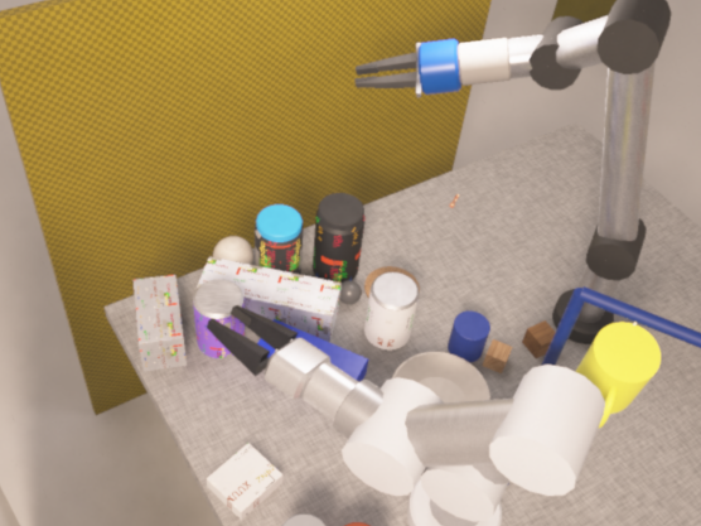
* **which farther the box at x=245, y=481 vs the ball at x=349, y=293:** The ball.
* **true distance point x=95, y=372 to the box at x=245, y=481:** 0.98 meters.
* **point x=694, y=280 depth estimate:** 1.48 meters.
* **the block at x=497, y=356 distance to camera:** 1.30 meters.
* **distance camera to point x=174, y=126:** 1.62 meters.
